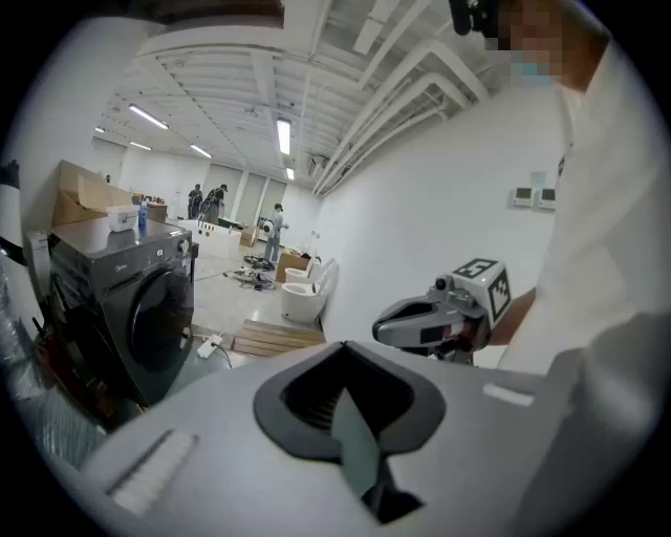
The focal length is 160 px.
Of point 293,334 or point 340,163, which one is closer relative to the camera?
point 293,334

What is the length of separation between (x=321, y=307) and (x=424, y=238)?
6.153 feet

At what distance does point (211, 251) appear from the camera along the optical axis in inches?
122.24

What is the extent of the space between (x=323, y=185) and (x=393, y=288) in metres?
4.231

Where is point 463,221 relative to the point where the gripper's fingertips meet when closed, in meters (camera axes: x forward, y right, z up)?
(0.645, 0.712, 0.303)

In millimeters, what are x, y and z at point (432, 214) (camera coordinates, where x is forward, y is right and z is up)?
(994, 661, 359)

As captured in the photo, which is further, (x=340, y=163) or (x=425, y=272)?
(x=340, y=163)

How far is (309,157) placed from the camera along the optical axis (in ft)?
11.368

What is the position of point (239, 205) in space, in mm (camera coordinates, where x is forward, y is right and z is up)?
(4632, -3346, 2031)

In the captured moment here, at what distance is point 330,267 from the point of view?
2366 mm

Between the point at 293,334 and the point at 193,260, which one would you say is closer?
the point at 193,260

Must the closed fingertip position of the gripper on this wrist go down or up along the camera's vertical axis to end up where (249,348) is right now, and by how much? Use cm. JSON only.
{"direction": "down", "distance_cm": 73.2}

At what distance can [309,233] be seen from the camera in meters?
5.449

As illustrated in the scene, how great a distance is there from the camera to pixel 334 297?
228.1cm

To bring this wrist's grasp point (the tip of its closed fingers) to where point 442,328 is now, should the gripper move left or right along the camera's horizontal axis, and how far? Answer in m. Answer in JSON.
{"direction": "right", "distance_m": 0.094}

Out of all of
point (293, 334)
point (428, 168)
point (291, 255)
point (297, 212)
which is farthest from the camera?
point (297, 212)

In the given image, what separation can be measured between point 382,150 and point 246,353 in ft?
9.695

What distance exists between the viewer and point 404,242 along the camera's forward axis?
4.044ft

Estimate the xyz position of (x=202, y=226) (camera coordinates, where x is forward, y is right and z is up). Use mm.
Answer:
(2921, -3127, 902)

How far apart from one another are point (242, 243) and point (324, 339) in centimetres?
423.7

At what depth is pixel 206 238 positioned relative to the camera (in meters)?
2.999

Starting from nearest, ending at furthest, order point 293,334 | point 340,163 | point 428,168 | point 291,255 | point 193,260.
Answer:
point 428,168
point 193,260
point 293,334
point 340,163
point 291,255

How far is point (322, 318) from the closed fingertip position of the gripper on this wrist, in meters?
2.567

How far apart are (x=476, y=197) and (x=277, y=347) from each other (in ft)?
6.671

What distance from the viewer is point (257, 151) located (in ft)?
11.766

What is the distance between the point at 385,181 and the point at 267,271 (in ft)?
10.436

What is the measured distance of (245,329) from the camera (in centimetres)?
152.3
